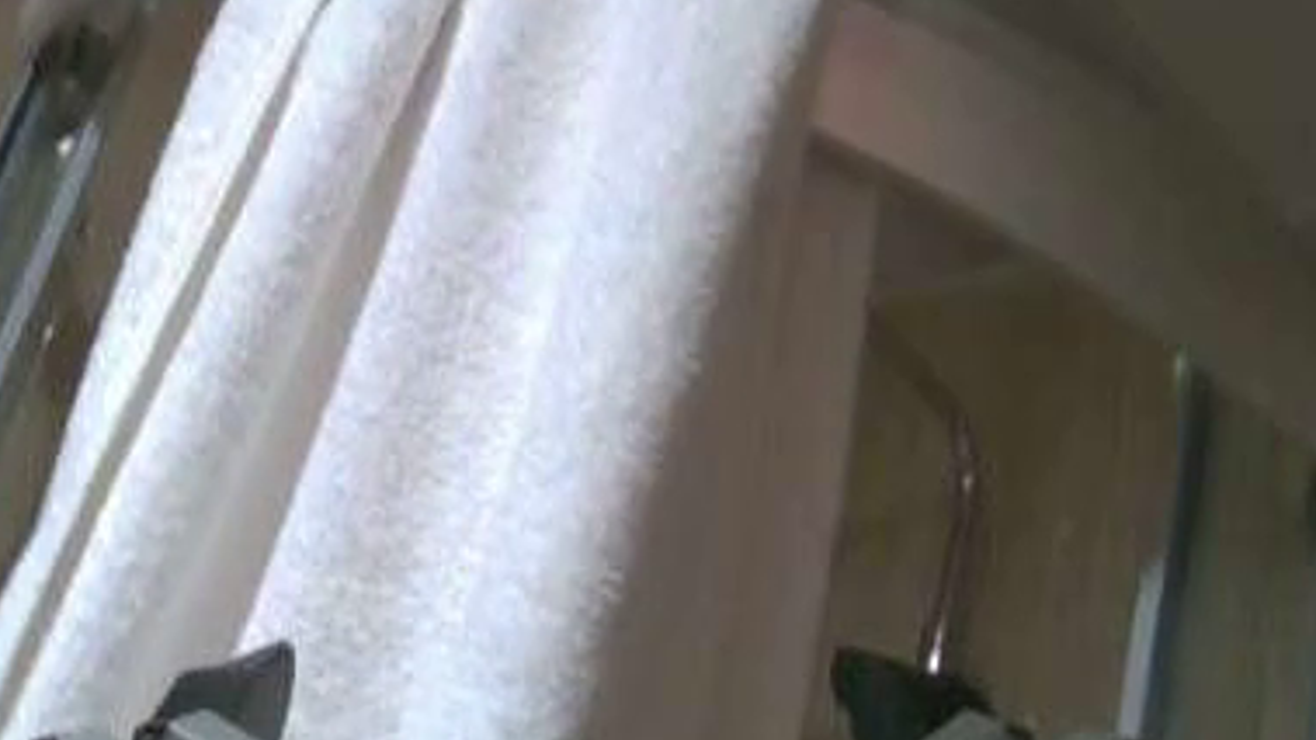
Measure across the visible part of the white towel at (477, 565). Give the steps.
Actual size ≈ 22.5 cm
Edge pixels: (84, 388), (799, 710)
Size in pixels = √((799 - 84)² + (710 - 388)²) = 784 px
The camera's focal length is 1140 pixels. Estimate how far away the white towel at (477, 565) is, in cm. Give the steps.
Depth = focal length × actual size / size in pixels = 1140 × 22.5 / 784 = 32.7 cm
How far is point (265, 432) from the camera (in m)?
0.346
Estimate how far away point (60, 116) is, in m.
0.652
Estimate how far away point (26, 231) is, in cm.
62.6
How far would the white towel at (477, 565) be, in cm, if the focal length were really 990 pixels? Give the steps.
Depth = focal length × actual size / size in pixels = 990 × 22.5 / 784 = 28.4 cm
